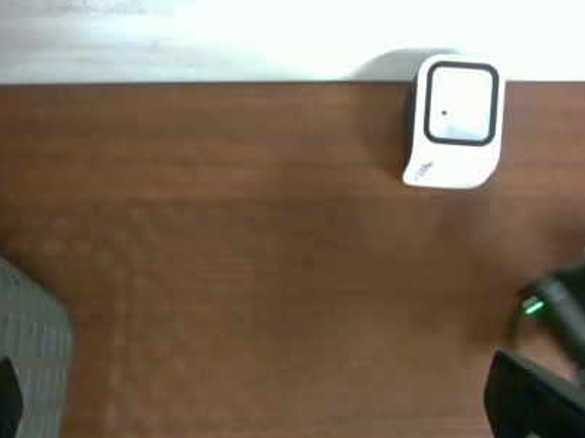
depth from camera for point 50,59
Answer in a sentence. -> Measured from the camera, point 50,59 is 53.7 cm away.
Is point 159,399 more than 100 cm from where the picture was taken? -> No.
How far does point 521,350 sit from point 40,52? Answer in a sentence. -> The segment joining point 40,52 and point 521,350 has a length of 62.2 cm.
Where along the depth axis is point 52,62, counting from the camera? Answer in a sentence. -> The range from the camera to point 52,62 is 54.3 cm.
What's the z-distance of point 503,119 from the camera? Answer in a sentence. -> Relative to the camera, point 503,119 sits at a depth of 59.6 cm.
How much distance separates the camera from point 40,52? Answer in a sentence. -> In this image, the depth of point 40,52 is roughly 52.5 cm.
